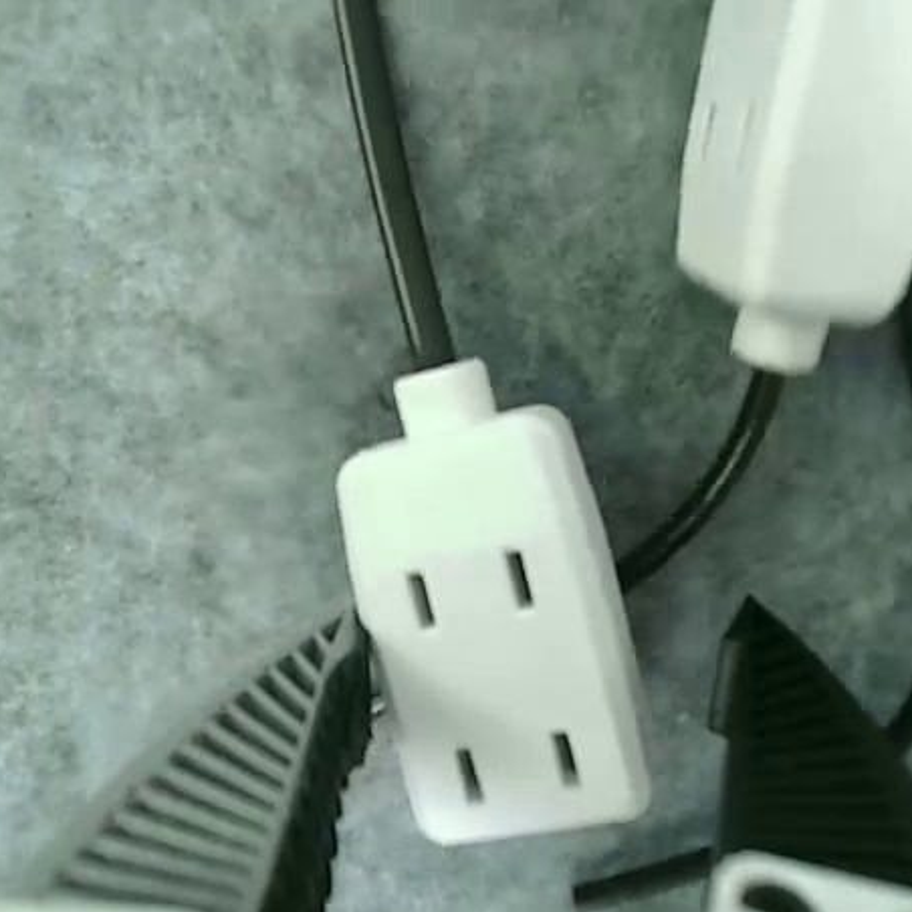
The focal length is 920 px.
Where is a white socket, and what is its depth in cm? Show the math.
Location: (485, 668)
Endpoints: (429, 372), (549, 833)
Size in pixels = sqrt((549 - 429)^2 + (833 - 372)^2) = 476 px
Real size: about 5.2 cm
Distance from the camera = focal length * real size / size in pixels = 920 * 5.2 / 476 = 10.1 cm
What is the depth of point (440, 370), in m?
0.10
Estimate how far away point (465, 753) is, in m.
0.10
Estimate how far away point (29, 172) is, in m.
0.11
